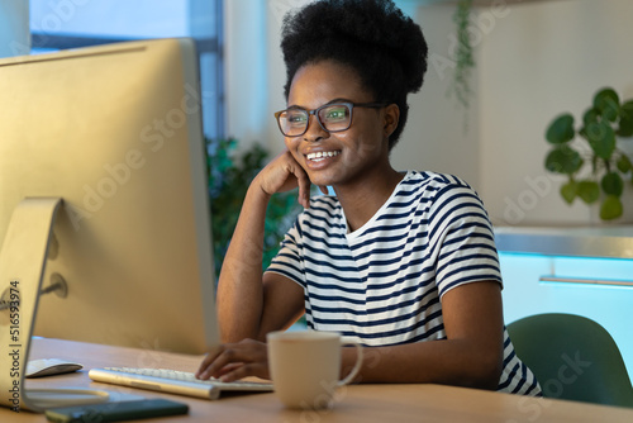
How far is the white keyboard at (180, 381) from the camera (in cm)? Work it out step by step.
Edges: (92, 368), (271, 391)
True size ≈ 23.3 cm
Size in pixels = √((271 - 92)² + (391 - 368)²) = 180 px
Focal length ≈ 1450 px
Depth = focal length · true size / size in pixels = 1450 · 23.3 / 180 = 187.7 cm
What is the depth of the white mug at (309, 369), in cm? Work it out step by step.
Edges: (268, 363), (362, 363)
True size ≈ 11.3 cm
Size in pixels = 362 - 268 = 94 px
Depth = focal length · true size / size in pixels = 1450 · 11.3 / 94 = 174.3 cm
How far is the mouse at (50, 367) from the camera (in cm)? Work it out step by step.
Edges: (25, 373), (82, 365)
True size ≈ 7.9 cm
Size in pixels = √((82 - 25)² + (373 - 365)²) = 58 px
Depth = focal length · true size / size in pixels = 1450 · 7.9 / 58 = 197.5 cm
